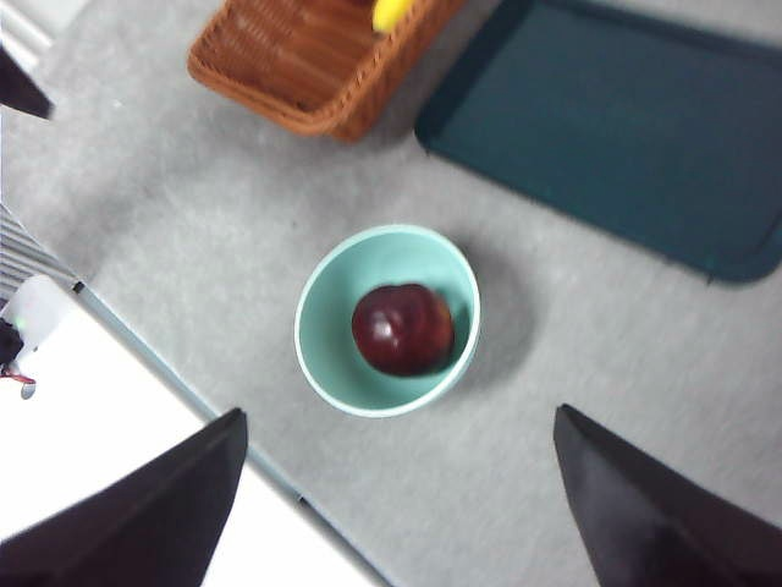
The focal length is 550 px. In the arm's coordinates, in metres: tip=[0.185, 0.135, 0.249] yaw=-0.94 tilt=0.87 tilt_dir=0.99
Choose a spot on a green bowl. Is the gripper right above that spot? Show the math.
Green bowl: pixel (397, 253)
Where the gripper would land: (553, 499)
Offset right in the picture ~ -0.081 m
Offset up in the picture ~ 0.152 m
Picture right, in the arm's axes = (cos(yaw), sin(yaw)) = (cos(-0.94), sin(-0.94)) = (0.590, -0.808)
Picture up, in the arm's axes = (-sin(yaw), cos(yaw)) = (0.808, 0.590)
Move = offset right * picture right + offset up * picture up = -0.081 * (0.590, -0.808) + 0.152 * (0.808, 0.590) = (0.075, 0.155) m
Target = tip + move = (0.185, 0.135) + (0.075, 0.155) = (0.260, 0.290) m
Length of the move = sqrt(0.075**2 + 0.155**2) = 0.172 m
Lined up (within 0.02 m)? 0.172 >= 0.02, so no
